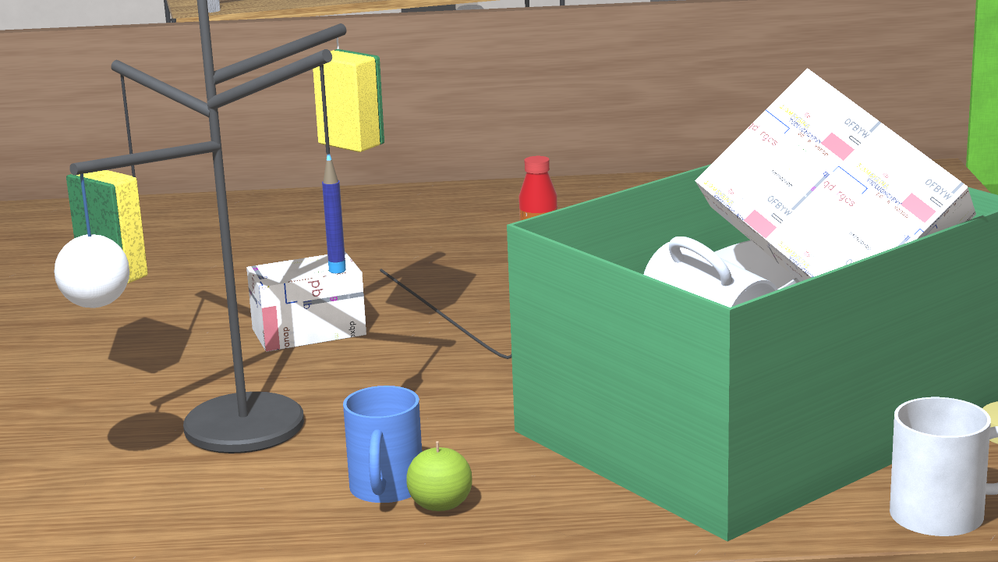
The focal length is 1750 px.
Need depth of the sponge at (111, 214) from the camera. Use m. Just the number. 1.77
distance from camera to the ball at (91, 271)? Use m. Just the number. 1.56
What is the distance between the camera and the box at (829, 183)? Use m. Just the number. 1.67
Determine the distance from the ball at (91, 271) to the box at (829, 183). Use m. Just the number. 0.69
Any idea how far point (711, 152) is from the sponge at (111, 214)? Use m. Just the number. 1.05
